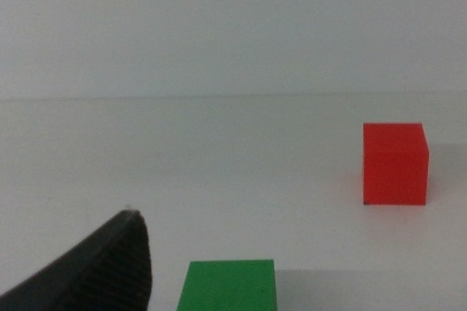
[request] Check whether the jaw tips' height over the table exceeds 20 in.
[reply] no
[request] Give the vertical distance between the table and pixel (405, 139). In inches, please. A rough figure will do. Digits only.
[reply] 2
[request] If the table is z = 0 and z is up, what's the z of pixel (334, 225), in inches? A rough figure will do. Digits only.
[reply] 0
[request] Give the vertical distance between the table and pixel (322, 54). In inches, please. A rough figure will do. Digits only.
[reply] 2
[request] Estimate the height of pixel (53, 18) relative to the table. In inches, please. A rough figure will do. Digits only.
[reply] 4
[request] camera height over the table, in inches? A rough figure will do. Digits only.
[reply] 11
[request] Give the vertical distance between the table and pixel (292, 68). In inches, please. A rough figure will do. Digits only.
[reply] 1
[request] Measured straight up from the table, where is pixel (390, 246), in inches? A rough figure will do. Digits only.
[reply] 0
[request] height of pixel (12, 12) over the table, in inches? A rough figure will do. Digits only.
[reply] 4
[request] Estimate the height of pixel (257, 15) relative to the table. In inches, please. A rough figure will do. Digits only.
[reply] 4
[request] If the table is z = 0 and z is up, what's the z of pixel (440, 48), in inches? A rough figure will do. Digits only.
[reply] 2
